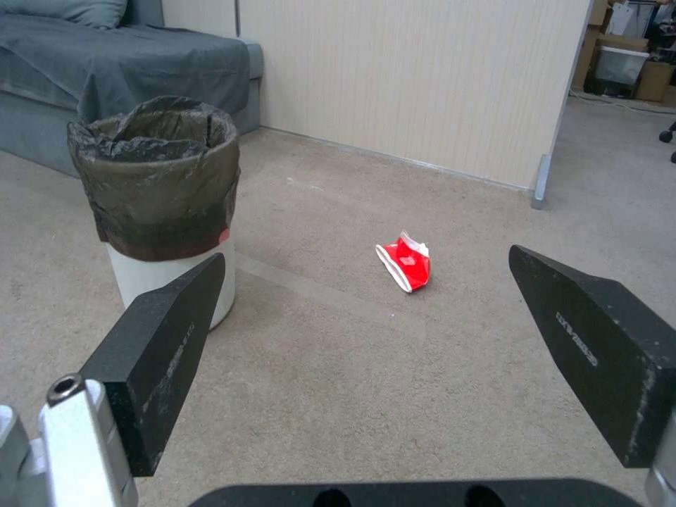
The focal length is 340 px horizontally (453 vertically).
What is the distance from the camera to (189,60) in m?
1.166

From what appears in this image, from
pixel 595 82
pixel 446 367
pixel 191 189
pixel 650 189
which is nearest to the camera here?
pixel 191 189

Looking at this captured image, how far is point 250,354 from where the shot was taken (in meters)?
0.616

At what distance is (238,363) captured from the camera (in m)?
0.600

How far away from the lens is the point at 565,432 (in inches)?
21.10

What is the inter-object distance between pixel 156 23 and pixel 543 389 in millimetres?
1963

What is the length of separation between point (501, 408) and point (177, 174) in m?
0.575

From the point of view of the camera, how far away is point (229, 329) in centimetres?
65.1

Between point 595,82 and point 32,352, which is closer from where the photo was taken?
point 32,352

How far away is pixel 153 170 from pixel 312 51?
46.26 inches

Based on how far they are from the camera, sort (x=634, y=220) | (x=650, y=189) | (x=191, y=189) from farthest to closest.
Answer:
(x=650, y=189) > (x=634, y=220) > (x=191, y=189)

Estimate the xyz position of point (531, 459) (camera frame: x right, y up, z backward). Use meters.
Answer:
(0.286, -0.230, -0.504)

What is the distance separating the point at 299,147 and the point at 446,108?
2.015 ft

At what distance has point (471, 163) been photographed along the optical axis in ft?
4.535

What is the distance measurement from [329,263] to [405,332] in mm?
251

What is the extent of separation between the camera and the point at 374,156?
1480mm

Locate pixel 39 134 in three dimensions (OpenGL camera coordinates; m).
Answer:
(-0.976, 0.289, -1.114)

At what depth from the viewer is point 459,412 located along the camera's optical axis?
558 mm

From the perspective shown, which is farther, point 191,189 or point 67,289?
point 67,289

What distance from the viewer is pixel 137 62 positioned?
3.289 feet

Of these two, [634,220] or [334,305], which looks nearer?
[334,305]

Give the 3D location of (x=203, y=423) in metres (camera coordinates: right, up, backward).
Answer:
(-0.202, -0.192, -0.511)

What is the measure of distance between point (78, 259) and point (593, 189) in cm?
173.3
